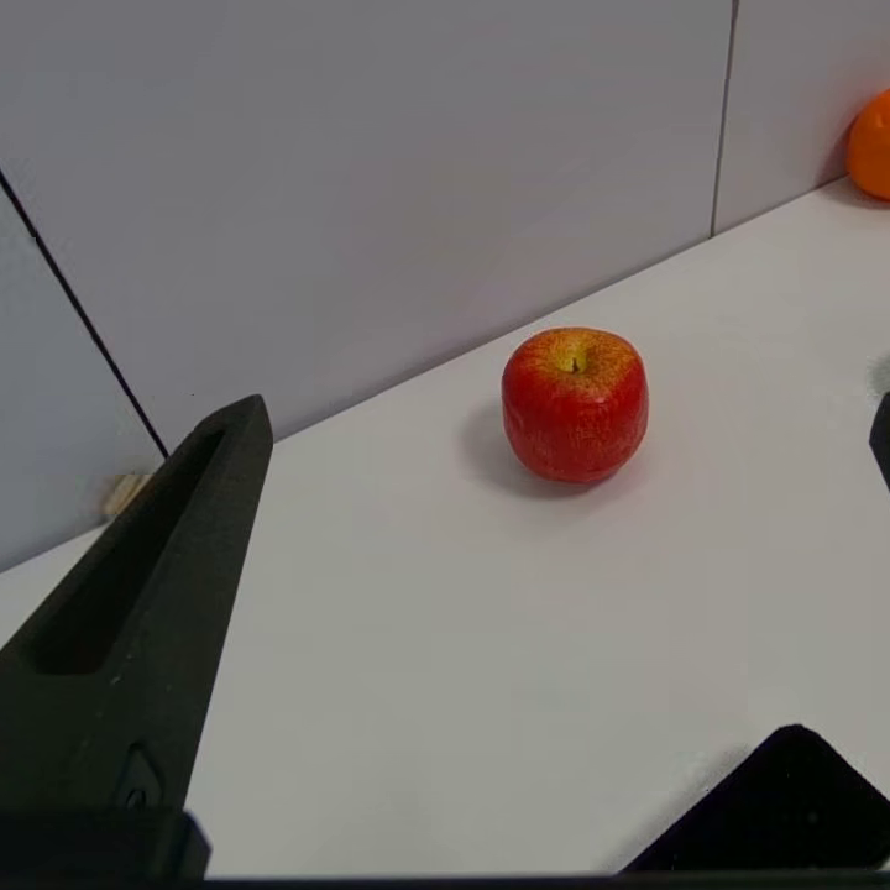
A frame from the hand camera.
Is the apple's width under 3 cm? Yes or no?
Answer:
No
